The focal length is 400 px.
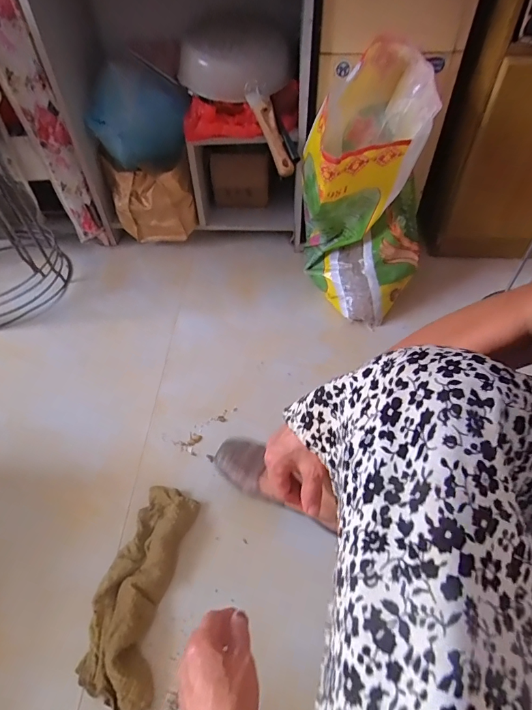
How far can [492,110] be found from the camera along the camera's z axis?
2.360ft

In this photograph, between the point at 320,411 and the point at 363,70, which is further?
the point at 363,70

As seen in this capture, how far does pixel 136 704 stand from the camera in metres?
0.516

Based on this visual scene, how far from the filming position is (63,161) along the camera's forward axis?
3.040ft

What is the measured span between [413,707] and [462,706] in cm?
1.9

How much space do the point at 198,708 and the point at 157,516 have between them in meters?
0.353

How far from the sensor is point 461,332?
1.200 feet

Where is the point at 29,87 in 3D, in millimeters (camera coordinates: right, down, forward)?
(-484, -548, 806)

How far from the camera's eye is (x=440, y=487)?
0.669 ft

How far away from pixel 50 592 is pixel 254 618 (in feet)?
1.167

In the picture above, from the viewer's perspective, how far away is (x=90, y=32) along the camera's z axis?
32.62 inches

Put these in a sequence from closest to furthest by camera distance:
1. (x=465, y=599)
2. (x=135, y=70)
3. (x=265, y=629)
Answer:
(x=465, y=599)
(x=265, y=629)
(x=135, y=70)

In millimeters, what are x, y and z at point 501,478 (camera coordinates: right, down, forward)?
(124, 64, 211)

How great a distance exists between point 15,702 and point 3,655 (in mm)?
70

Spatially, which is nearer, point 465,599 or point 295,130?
point 465,599

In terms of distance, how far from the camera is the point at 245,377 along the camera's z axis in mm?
851

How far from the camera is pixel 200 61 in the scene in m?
0.819

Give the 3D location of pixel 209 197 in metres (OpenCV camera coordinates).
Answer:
(-0.150, -0.416, 1.046)

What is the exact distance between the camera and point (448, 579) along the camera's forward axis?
0.593ft

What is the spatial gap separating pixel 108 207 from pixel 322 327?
2.111ft

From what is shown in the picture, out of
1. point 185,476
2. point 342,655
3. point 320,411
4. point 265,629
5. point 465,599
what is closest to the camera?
point 465,599

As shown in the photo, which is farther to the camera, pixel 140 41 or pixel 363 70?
pixel 140 41

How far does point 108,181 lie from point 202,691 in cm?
104.1
